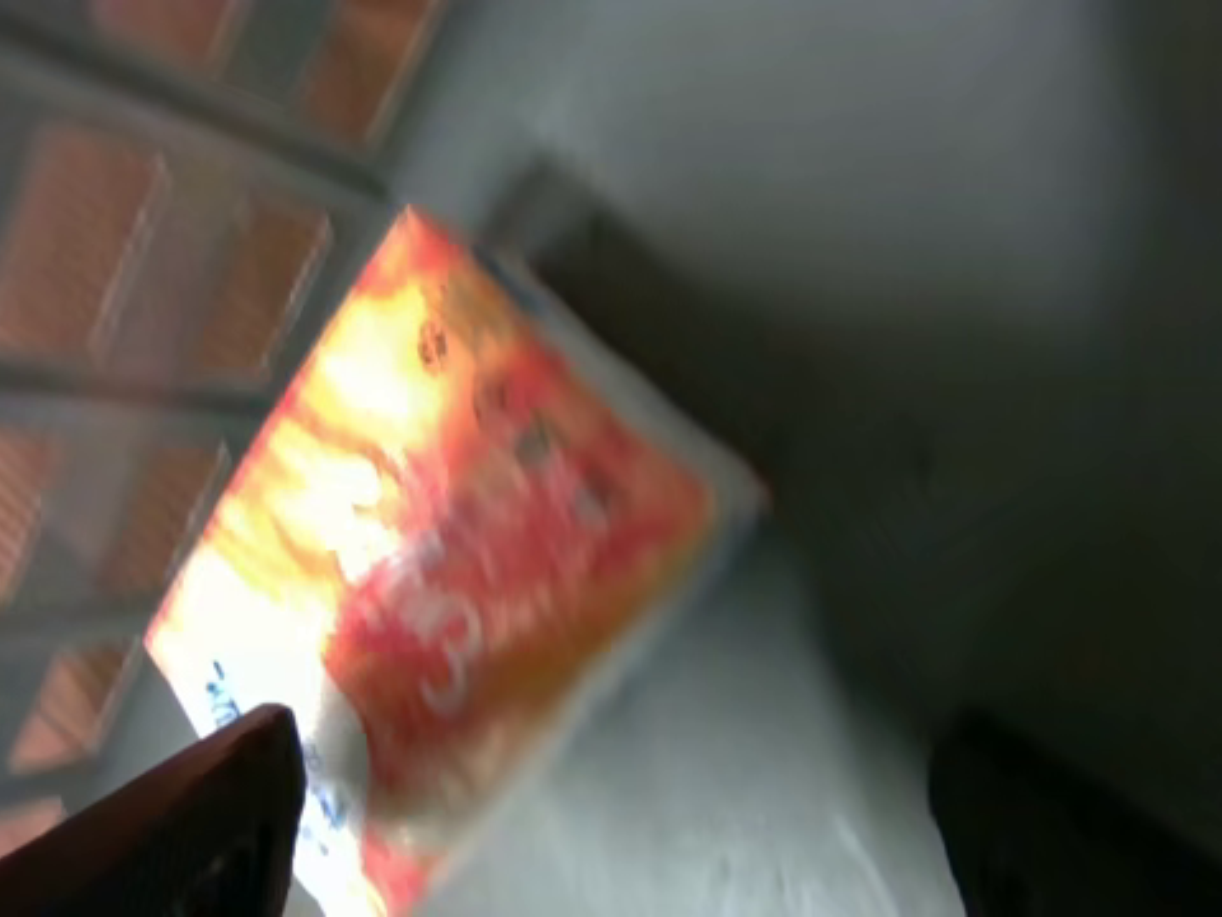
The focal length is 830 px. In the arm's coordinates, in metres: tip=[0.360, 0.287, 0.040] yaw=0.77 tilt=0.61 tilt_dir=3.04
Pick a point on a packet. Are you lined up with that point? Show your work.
Packet: at (484, 513)
Spot straight below the gripper: (664, 713)
Offset right in the picture ≈ -0.010 m
Offset up in the picture ≈ 0.028 m
Picture right, in the arm's axes = (cos(yaw), sin(yaw)) = (cos(0.77), sin(0.77)) = (0.718, 0.696)
Picture up, in the arm's axes = (-sin(yaw), cos(yaw)) = (-0.696, 0.718)
Move = offset right × picture right + offset up × picture up = -0.010 × (0.718, 0.696) + 0.028 × (-0.696, 0.718) = (-0.027, 0.013) m
Goal = tip + move = (0.360, 0.287) + (-0.027, 0.013) = (0.333, 0.300) m
Length of the move = √((-0.027)² + 0.013²) = 0.030 m
Lined up (within 0.02 m)? 0.030 ≥ 0.02, so no
